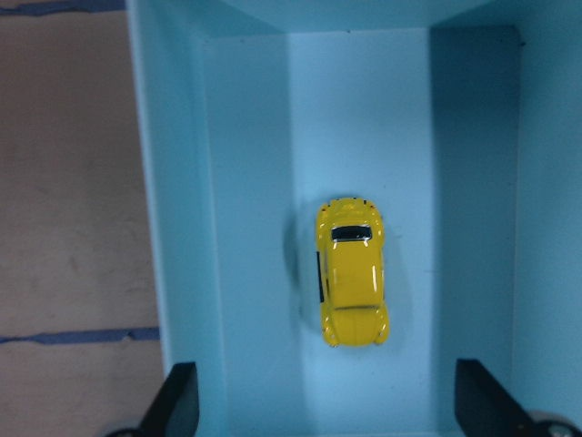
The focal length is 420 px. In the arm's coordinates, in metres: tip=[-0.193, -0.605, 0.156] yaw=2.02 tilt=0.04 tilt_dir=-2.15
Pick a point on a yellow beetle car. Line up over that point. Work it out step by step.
Yellow beetle car: pixel (348, 225)
Where the gripper would land: (314, 285)
Gap right in the image ≈ 0.022 m
Gap up in the image ≈ 0.047 m
Image right, in the arm's axes = (cos(yaw), sin(yaw)) = (cos(2.02), sin(2.02)) = (-0.434, 0.901)
Image up, in the arm's axes = (-sin(yaw), cos(yaw)) = (-0.901, -0.434)
Move = gap right × image right + gap up × image up = 0.022 × (-0.434, 0.901) + 0.047 × (-0.901, -0.434) = (-0.052, -0.001) m
New position = tip + move = (-0.193, -0.605) + (-0.052, -0.001) = (-0.245, -0.606) m
Distance to move = √((-0.052)² + (-0.001)²) = 0.052 m
Already lined up (within 0.02 m)? 0.052 ≥ 0.02, so no
